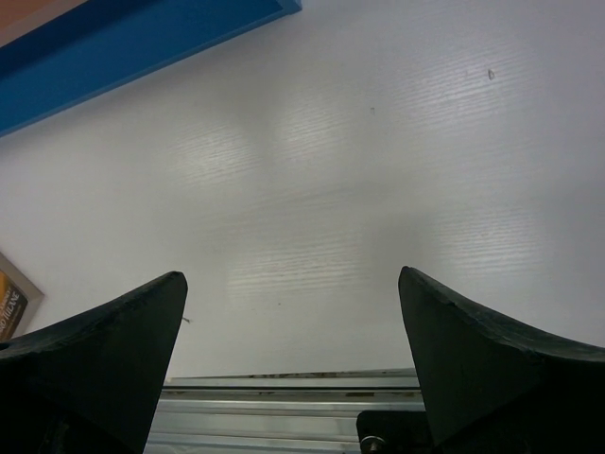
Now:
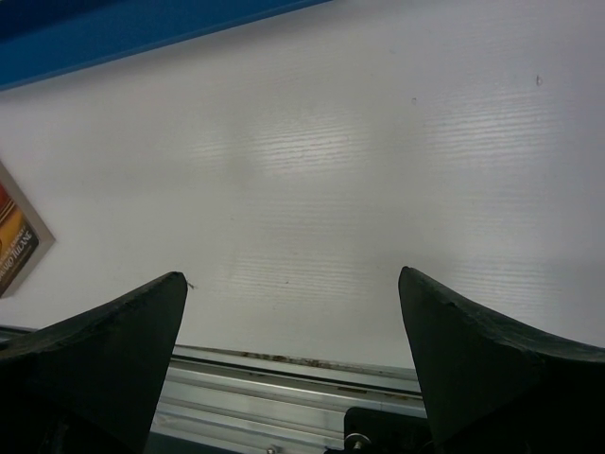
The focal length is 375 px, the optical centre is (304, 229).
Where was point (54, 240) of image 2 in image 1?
[43, 296]
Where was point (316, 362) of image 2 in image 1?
[321, 373]
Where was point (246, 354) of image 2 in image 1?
[253, 376]
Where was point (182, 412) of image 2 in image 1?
[202, 440]
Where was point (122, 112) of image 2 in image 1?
[86, 159]
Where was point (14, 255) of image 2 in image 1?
[6, 317]
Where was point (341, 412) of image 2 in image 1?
[353, 418]
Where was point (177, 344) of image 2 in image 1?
[184, 377]
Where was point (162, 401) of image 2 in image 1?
[179, 433]
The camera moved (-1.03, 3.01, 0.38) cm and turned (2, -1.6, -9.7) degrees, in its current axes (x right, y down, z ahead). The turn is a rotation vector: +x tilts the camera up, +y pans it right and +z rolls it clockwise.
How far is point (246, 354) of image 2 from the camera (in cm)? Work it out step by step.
In image 1: (253, 376)
Lens distortion: small
Without the rotation = (253, 376) rotated by (-2, 1.6, 9.7) degrees = (238, 381)
Shift in y = 381 - 354 = 27 px
Pixels from centre = 381 - 229 = 152 px
Depth = (focal length * move down - pixels from centre * move ahead) / shift = (375 * 3.01 - 152 * 0.38) / 27 = (1128.75 - 57.76) / 27 = 1070.99 / 27 = 39.7 cm
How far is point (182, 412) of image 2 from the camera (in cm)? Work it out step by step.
In image 1: (202, 440)
Lens distortion: small
Without the rotation = (202, 440) rotated by (-2, 1.6, 9.7) degrees = (176, 436)
Shift in y = 436 - 412 = 24 px
Pixels from centre = 436 - 229 = 207 px
Depth = (focal length * move down - pixels from centre * move ahead) / shift = (375 * 3.01 - 207 * 0.38) / 24 = (1128.75 - 78.66) / 24 = 1050.09 / 24 = 43.8 cm
